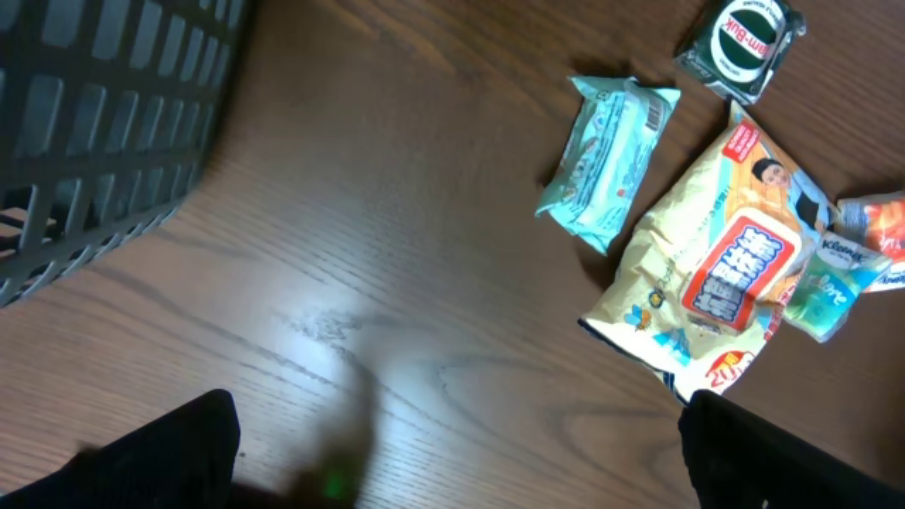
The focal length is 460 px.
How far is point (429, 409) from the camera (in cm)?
38.1
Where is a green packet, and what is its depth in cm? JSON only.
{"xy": [745, 30], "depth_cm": 30.9}
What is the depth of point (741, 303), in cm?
31.7
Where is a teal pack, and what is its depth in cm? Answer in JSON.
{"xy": [846, 266], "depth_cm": 33.1}
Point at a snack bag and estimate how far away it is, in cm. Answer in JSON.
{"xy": [627, 110], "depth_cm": 30.1}
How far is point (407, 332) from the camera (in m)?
0.365
